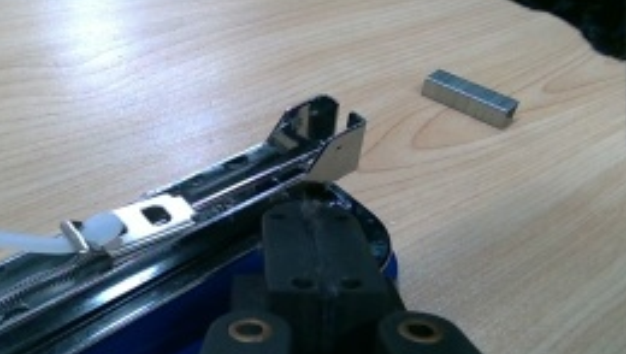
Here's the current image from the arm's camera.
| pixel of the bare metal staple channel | (138, 244) |
